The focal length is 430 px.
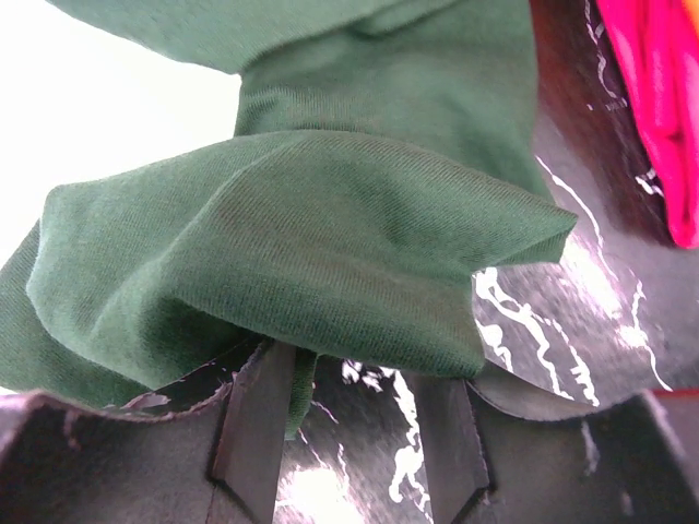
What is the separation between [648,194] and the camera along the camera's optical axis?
0.158 metres

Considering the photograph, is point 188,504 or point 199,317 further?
point 199,317

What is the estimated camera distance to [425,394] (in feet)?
0.379

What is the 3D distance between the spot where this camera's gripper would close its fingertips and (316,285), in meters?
0.051

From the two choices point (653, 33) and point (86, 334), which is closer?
point (86, 334)

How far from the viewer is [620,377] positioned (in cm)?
15.9

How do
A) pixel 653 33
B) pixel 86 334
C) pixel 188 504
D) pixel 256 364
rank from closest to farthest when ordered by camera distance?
pixel 188 504, pixel 256 364, pixel 86 334, pixel 653 33

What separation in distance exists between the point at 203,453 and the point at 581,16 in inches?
7.32

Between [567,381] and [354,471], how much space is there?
86 millimetres

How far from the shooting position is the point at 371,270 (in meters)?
0.109

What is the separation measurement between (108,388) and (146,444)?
0.109 meters

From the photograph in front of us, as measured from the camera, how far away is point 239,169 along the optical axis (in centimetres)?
11.6

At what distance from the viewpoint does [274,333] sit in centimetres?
10.2

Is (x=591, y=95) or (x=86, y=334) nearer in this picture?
(x=86, y=334)

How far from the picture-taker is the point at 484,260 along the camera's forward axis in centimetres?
12.0

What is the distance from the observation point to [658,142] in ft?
0.496

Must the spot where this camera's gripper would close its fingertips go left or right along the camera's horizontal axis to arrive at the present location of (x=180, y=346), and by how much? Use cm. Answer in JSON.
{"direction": "left", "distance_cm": 4.4}

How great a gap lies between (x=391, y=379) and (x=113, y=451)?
122mm

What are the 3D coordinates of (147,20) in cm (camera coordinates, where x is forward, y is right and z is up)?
(12.1, -5.9, 7.0)

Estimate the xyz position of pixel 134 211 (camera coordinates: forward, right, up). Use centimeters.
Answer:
(12.0, -6.2, 1.6)

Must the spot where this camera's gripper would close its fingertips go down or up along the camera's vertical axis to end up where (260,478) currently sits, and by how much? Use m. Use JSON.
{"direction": "down", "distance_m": 0.029}

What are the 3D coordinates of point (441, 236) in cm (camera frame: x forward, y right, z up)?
(11.6, 2.4, 0.8)

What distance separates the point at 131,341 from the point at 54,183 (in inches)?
3.20

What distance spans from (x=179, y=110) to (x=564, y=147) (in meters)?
0.142

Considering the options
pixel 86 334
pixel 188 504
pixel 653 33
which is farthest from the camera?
pixel 653 33

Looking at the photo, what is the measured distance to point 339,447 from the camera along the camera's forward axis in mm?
158

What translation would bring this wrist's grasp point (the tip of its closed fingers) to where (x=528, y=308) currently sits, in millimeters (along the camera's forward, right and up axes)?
(9, 66, 4)
